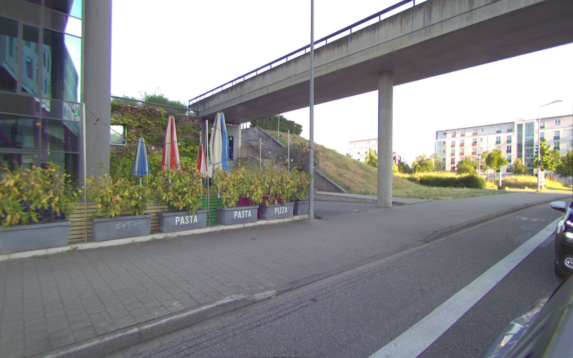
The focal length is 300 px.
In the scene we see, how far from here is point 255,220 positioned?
7821 mm

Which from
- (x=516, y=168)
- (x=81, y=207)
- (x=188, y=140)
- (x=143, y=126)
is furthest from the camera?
(x=516, y=168)

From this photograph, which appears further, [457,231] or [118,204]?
[457,231]

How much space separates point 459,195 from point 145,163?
722 inches

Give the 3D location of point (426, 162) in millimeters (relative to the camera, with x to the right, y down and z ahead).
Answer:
(33773, -2906, 69827)

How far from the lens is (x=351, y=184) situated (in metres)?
21.8

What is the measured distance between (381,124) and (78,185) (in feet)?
35.6

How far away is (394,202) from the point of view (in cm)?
1379

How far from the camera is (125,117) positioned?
18.2 meters

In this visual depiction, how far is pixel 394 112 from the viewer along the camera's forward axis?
41.0 feet

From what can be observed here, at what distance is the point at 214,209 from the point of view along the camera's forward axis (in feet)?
24.9

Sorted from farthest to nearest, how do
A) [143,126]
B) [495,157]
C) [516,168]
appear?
1. [516,168]
2. [495,157]
3. [143,126]

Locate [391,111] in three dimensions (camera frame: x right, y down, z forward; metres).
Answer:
(4.51, -2.57, 12.33)

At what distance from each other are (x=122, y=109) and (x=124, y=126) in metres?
1.01

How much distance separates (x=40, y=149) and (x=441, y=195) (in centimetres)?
2013

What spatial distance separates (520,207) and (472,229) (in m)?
6.85

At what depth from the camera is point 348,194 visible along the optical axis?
1734cm

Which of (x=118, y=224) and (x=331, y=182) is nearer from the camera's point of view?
(x=118, y=224)

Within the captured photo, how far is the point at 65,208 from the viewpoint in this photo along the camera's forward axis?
5276mm

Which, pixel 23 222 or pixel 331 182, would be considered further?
pixel 331 182

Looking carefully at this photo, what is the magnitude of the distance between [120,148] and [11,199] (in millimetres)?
14870

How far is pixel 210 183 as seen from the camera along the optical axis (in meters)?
7.23

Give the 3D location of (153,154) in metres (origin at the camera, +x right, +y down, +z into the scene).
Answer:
(-8.38, -1.35, 19.27)
